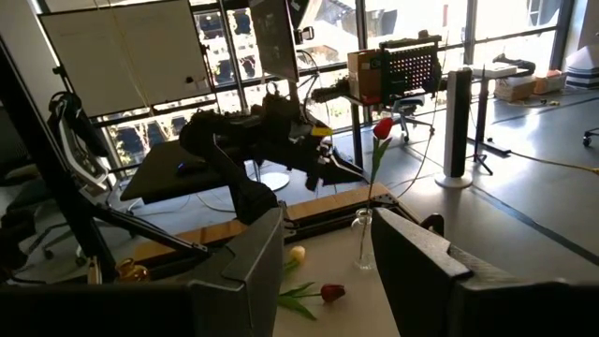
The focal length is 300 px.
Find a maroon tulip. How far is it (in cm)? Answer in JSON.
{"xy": [331, 290], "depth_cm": 58.5}
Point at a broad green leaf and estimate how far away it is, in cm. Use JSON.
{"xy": [287, 302], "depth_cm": 60.0}
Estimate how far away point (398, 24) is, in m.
3.685
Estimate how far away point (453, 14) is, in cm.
386.9
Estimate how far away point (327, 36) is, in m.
3.485
